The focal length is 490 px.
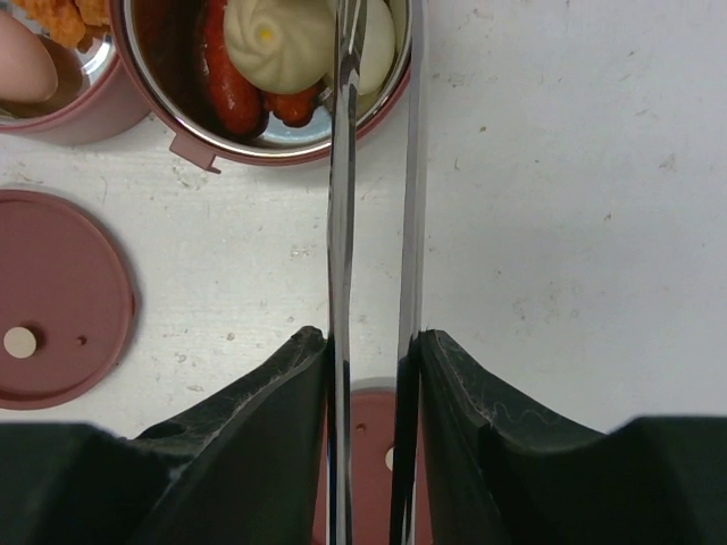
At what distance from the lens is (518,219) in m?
0.33

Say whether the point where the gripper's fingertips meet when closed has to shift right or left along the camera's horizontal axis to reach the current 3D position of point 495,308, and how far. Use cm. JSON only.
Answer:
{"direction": "right", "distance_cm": 9.0}

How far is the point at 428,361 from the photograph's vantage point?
0.11m

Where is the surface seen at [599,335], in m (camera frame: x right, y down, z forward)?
(0.169, 0.045, 0.346)

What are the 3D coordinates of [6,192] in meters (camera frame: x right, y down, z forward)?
(-0.226, -0.051, 0.316)

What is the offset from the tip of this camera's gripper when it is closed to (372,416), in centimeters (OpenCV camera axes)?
(0.4, 8.2, 19.5)

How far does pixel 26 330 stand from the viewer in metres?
0.33

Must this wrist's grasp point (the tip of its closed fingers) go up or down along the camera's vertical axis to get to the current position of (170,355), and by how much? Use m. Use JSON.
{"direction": "down", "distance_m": 0.040}

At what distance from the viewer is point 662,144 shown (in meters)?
0.33

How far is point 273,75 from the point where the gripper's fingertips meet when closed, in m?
0.17

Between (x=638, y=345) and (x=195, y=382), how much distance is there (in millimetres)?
316

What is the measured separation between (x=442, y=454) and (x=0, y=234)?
351mm

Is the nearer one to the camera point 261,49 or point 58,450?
point 58,450

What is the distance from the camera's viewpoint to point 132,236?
0.33 m

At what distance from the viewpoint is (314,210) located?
1.086ft

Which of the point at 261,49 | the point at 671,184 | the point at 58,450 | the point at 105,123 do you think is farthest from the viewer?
the point at 671,184

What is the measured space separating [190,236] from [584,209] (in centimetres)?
26.8

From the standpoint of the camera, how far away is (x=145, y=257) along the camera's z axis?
0.33 m

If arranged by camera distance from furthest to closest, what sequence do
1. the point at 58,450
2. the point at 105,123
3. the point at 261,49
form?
the point at 105,123 > the point at 261,49 > the point at 58,450

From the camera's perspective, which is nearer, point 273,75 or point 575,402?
point 273,75

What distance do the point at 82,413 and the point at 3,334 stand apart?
7.4 centimetres

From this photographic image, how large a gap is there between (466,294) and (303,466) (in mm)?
254

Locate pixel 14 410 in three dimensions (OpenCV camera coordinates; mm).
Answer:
(-245, 97, 350)

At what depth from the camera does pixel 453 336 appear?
1.130ft

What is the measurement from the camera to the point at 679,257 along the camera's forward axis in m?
0.34

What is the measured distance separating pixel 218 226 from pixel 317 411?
23.2cm

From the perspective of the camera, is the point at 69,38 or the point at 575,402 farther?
the point at 575,402
